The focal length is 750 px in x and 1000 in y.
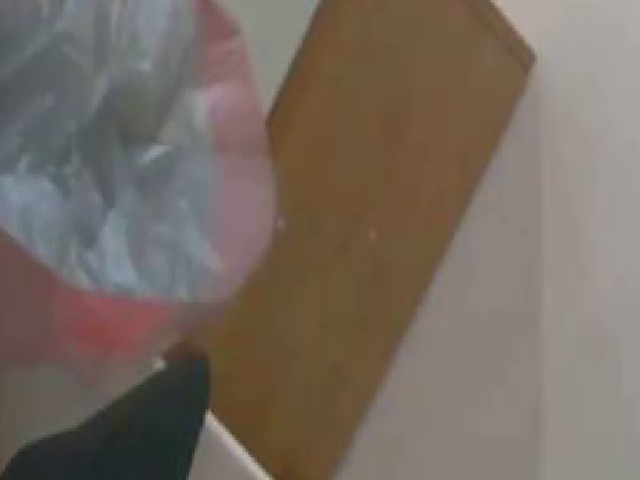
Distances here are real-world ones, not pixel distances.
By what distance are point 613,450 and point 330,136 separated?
1.182ft

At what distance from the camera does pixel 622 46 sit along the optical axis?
0.632 metres

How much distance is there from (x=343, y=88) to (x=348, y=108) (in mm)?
15

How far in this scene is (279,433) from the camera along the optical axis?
60.2 centimetres

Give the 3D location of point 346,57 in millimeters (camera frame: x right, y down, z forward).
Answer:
(16, -75, 421)

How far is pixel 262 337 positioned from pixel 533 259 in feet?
0.933

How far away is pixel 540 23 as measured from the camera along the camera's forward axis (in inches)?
26.32

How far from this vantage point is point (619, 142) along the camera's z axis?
63.1cm

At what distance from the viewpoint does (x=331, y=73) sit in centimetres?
41.8

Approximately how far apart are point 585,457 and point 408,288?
0.643 feet

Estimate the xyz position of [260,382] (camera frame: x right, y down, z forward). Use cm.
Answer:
(-3.9, 7.4, 53.4)

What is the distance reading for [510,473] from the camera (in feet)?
2.215

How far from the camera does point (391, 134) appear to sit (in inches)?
19.97

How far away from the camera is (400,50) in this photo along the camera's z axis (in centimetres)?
46.1

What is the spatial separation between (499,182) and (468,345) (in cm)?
11.9

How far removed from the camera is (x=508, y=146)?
68.1 centimetres

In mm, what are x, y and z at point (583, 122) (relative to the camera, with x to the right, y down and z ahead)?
(235, -79, 647)
